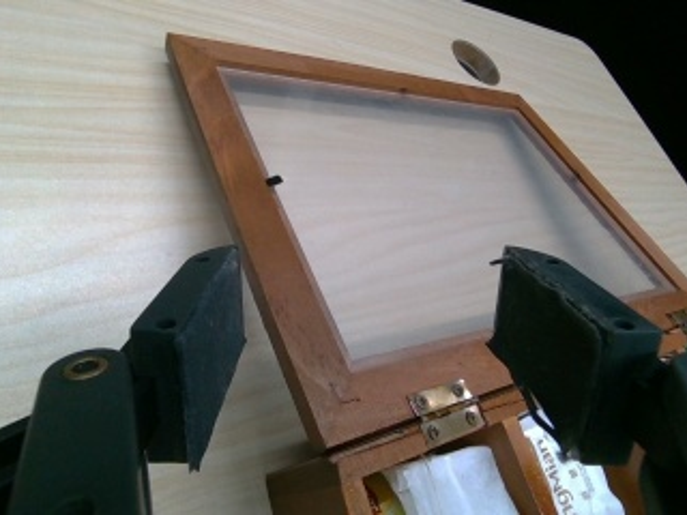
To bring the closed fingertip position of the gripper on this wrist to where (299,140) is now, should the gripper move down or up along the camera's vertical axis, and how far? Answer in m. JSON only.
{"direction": "up", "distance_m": 0.064}

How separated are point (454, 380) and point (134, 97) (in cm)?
17.7

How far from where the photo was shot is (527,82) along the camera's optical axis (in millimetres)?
413

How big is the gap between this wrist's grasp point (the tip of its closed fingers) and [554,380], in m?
0.046

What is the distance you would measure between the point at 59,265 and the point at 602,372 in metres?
0.161

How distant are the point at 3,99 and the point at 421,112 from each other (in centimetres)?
21.3

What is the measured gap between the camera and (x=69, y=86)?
0.190 metres

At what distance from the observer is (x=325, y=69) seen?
10.05 inches

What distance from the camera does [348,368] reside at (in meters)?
0.138

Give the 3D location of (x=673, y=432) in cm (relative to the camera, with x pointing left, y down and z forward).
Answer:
(-4.4, 2.3, 6.2)

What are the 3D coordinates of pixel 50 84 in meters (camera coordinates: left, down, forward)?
(0.119, -0.070, 0.186)

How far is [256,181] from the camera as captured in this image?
0.568 ft

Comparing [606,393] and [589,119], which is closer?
[606,393]

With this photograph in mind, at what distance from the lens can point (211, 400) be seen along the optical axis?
80 millimetres

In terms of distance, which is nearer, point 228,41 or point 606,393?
point 606,393

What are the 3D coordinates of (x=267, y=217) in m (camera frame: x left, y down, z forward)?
(0.027, -0.014, 0.164)

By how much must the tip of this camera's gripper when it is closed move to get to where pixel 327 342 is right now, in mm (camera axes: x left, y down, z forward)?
(12, 18, 27)

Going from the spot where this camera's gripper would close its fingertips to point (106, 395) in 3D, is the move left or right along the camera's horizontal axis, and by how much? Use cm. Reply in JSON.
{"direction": "left", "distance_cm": 3.8}

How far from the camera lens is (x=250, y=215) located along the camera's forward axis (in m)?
0.161

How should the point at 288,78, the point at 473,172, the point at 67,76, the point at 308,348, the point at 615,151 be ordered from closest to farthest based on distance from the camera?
1. the point at 308,348
2. the point at 67,76
3. the point at 288,78
4. the point at 473,172
5. the point at 615,151

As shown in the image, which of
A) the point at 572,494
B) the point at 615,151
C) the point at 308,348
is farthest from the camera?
the point at 615,151

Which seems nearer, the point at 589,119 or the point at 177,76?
the point at 177,76

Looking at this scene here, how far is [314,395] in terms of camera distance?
128 mm

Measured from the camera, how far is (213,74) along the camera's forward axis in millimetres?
206

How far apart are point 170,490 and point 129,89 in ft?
0.541

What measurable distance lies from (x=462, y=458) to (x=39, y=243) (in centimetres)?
15.7

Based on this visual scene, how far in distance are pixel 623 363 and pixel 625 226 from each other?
255 mm
